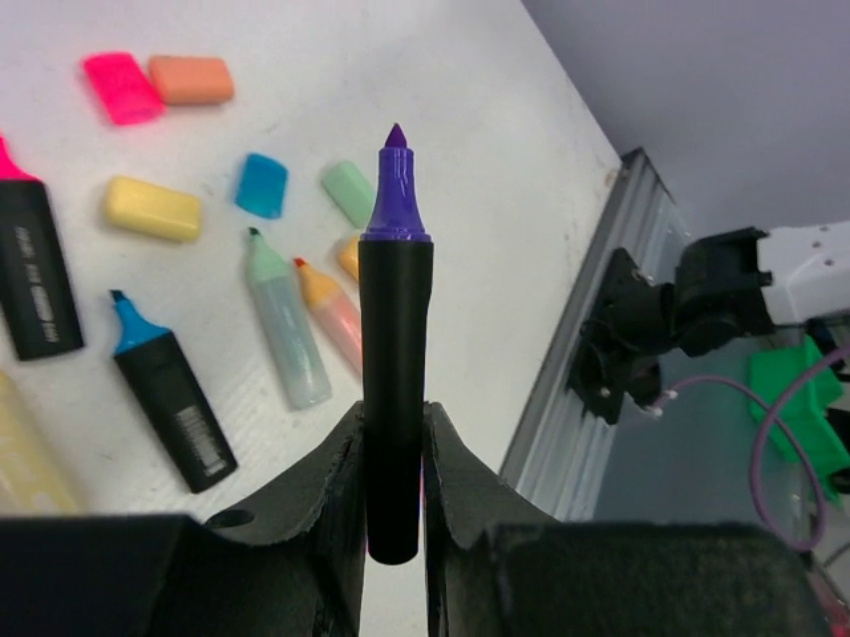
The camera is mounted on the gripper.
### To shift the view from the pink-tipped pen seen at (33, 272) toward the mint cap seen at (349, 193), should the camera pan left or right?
right

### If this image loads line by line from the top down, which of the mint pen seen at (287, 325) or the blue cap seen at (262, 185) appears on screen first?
the blue cap

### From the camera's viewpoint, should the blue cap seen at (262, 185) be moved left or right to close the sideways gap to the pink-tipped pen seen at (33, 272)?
left

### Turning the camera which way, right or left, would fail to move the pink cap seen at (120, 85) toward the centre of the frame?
right

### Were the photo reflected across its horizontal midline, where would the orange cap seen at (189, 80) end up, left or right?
left

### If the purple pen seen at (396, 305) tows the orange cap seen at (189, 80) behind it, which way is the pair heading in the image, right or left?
right

